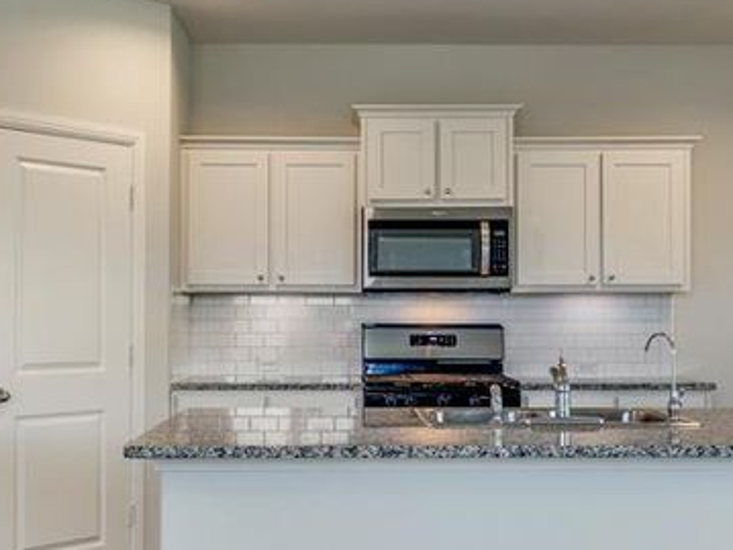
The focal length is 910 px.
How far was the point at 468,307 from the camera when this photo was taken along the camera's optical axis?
5.13 meters

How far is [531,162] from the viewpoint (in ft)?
16.1

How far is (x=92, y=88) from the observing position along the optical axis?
4.21 meters

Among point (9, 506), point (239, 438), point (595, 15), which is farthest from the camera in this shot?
point (595, 15)

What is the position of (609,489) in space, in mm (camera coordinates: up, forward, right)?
(-601, 2516, 675)

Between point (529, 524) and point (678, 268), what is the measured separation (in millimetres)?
2821

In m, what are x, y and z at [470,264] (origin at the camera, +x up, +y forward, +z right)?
(0.05, 4.74, 0.54)

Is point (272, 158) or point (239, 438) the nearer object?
point (239, 438)

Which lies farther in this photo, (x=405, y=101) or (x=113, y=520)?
(x=405, y=101)

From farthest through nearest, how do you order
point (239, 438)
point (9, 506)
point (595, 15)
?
point (595, 15) > point (9, 506) > point (239, 438)

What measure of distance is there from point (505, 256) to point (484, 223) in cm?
20

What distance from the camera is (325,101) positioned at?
17.1 ft

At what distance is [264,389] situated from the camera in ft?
15.1

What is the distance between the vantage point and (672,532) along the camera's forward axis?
2.52 meters

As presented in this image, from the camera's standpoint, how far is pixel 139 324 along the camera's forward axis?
14.1ft

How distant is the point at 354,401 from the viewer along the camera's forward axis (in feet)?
15.3

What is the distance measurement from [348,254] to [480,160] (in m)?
0.85

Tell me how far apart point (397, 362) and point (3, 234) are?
218 centimetres

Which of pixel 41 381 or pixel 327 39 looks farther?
pixel 327 39

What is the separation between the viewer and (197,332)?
16.5 feet

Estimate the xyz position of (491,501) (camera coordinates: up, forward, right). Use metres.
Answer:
(-0.63, 2.50, 0.34)

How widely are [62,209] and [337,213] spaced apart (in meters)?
1.46

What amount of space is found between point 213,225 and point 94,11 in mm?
1199
